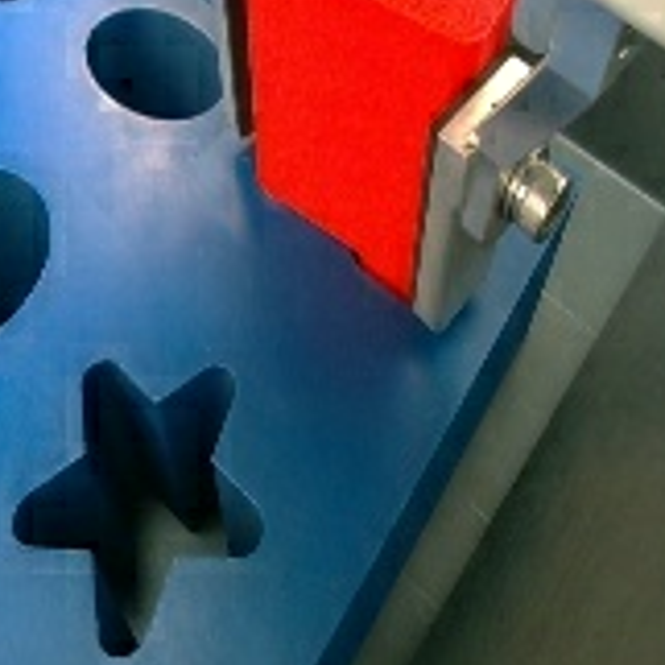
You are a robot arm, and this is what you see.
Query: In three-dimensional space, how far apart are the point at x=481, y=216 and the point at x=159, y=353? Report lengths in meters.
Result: 0.066 meters.
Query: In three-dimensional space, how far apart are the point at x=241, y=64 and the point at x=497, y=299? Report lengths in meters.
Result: 0.067 meters.
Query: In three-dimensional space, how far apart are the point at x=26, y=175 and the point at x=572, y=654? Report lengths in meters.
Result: 0.143 meters.
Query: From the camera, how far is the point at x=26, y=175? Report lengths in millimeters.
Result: 150 millimeters.
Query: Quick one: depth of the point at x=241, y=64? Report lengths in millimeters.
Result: 133 millimeters.
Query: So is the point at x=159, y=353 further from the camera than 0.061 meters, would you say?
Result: Yes.
